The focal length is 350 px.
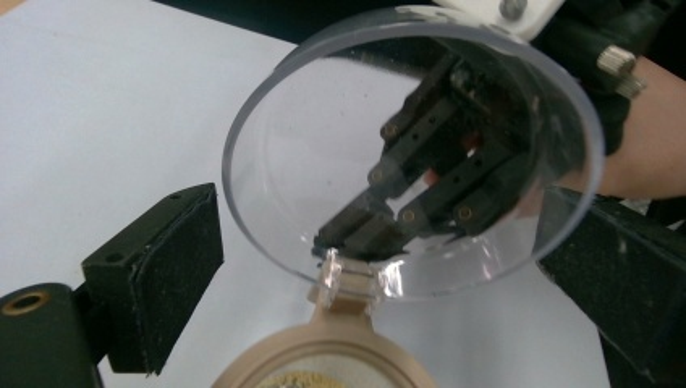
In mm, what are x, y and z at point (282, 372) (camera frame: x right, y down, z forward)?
(-19, 54, 107)

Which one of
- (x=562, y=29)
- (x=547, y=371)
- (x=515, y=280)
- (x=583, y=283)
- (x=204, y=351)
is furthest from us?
(x=515, y=280)

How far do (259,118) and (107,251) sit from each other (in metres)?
0.038

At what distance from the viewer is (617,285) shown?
0.072 m

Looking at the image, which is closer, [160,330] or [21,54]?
[160,330]

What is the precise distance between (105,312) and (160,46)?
1.018ft

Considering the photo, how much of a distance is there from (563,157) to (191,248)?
83 millimetres

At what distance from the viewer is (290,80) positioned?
0.071m

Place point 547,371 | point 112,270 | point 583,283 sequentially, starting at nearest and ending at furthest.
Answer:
point 112,270 → point 583,283 → point 547,371

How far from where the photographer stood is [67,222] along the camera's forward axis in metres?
0.206

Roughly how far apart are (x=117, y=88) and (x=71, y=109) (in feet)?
0.115

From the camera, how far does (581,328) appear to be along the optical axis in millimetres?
235

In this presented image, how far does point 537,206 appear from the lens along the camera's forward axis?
3.31 inches

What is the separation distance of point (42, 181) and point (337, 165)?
0.740ft

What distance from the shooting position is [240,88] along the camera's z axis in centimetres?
29.9

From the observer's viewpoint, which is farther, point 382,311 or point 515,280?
point 515,280

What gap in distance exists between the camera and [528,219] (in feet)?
0.284

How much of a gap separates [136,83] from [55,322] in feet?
0.907

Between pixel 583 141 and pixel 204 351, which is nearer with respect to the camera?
pixel 583 141

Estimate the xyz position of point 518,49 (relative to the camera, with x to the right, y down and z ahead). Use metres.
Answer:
(0.029, -0.024, 0.058)

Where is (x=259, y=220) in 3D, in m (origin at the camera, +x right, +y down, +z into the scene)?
(-0.021, 0.007, 0.089)

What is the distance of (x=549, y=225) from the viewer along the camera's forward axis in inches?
3.19

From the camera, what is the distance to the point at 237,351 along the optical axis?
0.612 ft
